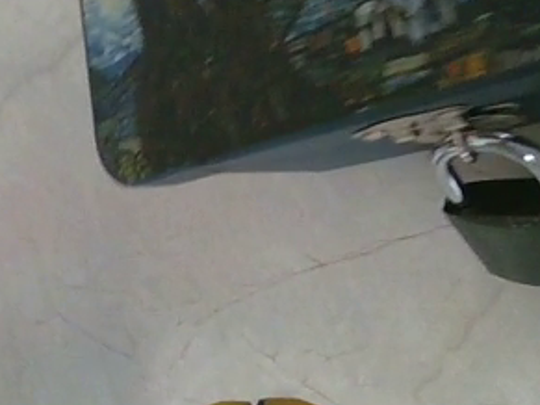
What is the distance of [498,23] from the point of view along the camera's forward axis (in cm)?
10.9

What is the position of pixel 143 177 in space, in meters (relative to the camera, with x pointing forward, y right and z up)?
(0.173, -0.030, 0.006)

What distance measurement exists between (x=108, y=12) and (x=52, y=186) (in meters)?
0.183

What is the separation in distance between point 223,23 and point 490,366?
0.114 m

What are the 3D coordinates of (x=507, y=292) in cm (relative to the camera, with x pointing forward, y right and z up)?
(19.0, 6.1, -2.3)

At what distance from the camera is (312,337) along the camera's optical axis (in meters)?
0.236

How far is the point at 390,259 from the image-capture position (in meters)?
0.215

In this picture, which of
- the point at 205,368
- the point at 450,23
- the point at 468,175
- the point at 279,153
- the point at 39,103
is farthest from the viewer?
the point at 39,103

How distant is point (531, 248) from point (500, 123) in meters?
0.034

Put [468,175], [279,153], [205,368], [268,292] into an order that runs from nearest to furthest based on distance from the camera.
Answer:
[279,153] → [468,175] → [268,292] → [205,368]

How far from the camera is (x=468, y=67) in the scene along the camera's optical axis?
113mm

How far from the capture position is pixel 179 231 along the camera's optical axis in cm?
28.2

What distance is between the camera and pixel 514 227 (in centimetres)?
15.7

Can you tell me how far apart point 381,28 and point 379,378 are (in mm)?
126

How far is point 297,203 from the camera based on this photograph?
0.239 metres

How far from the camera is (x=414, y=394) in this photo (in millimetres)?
211

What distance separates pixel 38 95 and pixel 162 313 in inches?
5.35

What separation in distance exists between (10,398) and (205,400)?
0.525 feet

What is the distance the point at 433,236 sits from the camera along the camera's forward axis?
0.205 meters

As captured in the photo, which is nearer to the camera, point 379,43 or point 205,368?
point 379,43

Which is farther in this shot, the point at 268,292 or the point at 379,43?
the point at 268,292

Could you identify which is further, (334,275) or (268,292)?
(268,292)

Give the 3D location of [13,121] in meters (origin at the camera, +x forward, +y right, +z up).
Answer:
(0.372, -0.133, 0.042)
